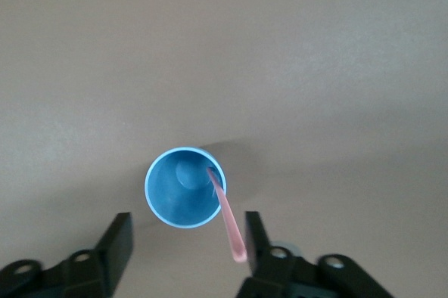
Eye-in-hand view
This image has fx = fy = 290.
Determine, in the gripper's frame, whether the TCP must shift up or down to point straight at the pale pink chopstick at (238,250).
down

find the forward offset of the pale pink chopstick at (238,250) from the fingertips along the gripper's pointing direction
0.7 inches

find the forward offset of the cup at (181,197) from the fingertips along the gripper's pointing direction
7.1 inches

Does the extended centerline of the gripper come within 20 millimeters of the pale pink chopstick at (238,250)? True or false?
false

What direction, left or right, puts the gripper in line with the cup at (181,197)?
left

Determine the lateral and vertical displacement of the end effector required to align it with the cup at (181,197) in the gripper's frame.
0.7 inches to the left, 2.2 inches down

